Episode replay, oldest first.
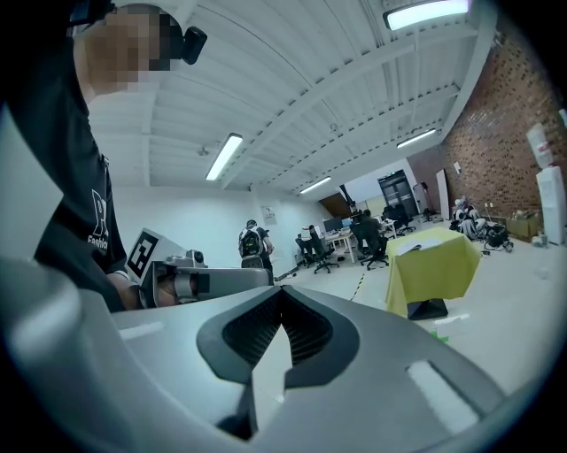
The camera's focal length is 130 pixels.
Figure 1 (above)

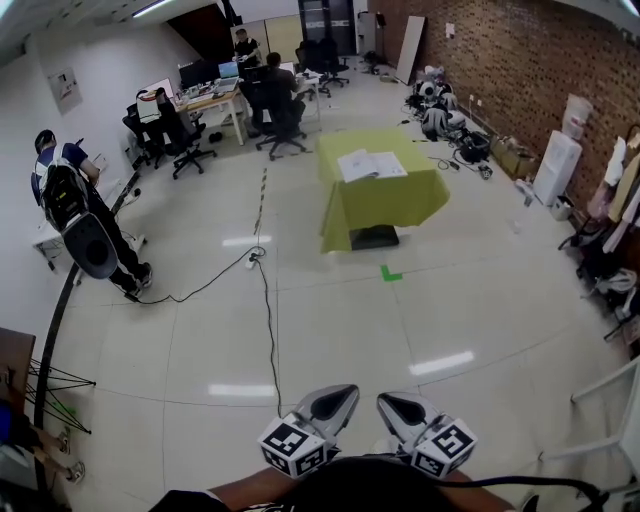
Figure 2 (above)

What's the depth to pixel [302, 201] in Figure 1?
5.64 metres
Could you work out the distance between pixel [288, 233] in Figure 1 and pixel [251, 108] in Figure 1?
3.54 metres
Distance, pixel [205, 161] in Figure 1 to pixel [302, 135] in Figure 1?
2.03 metres
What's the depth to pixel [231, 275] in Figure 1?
0.13 metres
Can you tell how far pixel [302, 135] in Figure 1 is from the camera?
2.44 metres
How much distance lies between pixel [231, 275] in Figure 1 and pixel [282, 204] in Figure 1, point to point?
4.52 metres
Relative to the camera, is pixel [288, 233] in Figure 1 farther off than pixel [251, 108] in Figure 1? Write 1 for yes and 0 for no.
1
